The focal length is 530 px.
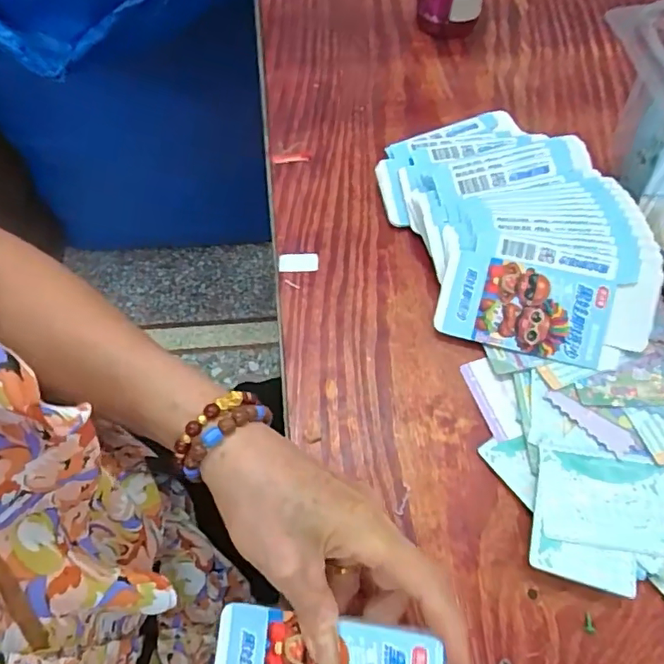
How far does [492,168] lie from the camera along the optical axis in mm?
436

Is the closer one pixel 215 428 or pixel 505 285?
pixel 215 428

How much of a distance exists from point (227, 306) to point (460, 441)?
2.921ft

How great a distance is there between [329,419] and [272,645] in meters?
0.15

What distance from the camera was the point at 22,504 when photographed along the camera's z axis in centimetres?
19.4

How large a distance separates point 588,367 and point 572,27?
45.8cm

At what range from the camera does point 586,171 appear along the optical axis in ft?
1.41

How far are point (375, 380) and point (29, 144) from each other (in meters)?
0.91

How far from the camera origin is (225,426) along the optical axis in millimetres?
264

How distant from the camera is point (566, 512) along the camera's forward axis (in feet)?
1.09

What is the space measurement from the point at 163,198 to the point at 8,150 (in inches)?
11.35

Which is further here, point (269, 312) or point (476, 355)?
point (269, 312)

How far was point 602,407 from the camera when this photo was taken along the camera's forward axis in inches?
14.53

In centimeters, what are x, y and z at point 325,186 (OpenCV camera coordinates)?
(-0.6, -13.3, 48.7)

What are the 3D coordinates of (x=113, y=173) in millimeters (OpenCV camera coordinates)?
(-411, -297, 1001)

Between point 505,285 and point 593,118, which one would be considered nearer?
point 505,285

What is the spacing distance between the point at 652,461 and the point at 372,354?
0.655 feet

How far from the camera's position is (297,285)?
1.439ft

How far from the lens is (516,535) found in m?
0.34

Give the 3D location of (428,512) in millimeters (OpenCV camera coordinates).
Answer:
(64, 120, 355)

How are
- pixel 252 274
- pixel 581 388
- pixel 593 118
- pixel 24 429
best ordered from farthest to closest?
pixel 252 274 > pixel 593 118 > pixel 581 388 > pixel 24 429

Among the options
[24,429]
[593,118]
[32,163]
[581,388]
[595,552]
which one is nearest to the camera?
[24,429]

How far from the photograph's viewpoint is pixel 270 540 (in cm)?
25.0
